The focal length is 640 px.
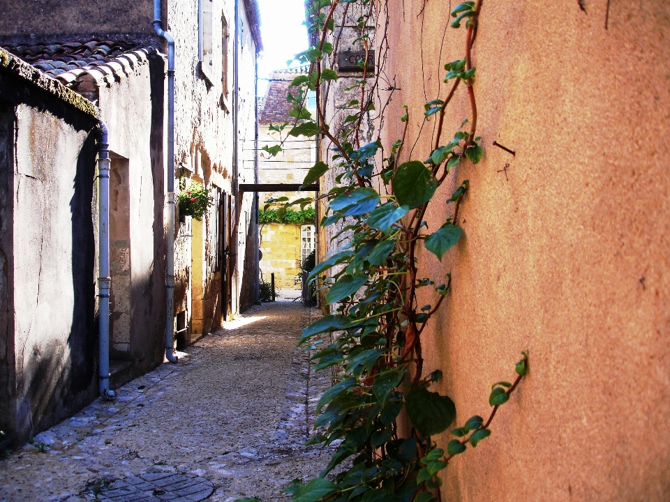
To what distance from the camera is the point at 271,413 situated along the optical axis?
464cm

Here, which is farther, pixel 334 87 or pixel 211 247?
pixel 211 247

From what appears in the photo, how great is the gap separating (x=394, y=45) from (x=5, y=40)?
620 cm

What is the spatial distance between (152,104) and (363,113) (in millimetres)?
4198

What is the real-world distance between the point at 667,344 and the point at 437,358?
3.99 ft

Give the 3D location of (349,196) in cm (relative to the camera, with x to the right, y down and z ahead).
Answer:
(4, -13, 157)

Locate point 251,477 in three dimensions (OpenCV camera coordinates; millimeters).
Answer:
(-435, 1182, 3316)

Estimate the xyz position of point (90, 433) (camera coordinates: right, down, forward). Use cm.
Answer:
(-161, 120, 417)

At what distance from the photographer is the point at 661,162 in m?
0.65

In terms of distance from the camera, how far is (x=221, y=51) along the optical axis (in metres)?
11.5

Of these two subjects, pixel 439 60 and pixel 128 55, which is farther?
pixel 128 55

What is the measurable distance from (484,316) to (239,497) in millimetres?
2163

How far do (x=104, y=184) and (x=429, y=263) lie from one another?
12.8 feet

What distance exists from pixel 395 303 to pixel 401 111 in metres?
1.07

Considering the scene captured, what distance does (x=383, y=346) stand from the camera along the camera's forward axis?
207cm

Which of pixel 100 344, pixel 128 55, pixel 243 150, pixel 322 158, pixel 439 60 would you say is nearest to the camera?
pixel 439 60

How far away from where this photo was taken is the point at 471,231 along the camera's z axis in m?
1.38

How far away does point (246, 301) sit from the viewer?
15.4 metres

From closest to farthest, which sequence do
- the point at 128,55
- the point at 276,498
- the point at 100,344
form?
the point at 276,498 < the point at 100,344 < the point at 128,55

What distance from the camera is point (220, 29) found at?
1112 centimetres

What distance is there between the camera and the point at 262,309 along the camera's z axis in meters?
15.2

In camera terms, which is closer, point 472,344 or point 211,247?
point 472,344

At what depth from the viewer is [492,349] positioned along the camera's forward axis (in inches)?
48.3
